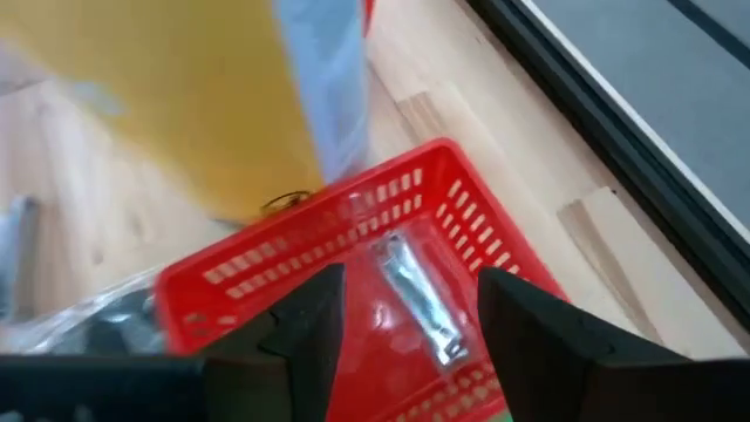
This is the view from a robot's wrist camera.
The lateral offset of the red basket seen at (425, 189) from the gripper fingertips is 1.6 centimetres right.
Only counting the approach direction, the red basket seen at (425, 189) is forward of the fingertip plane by 10.2 centimetres.
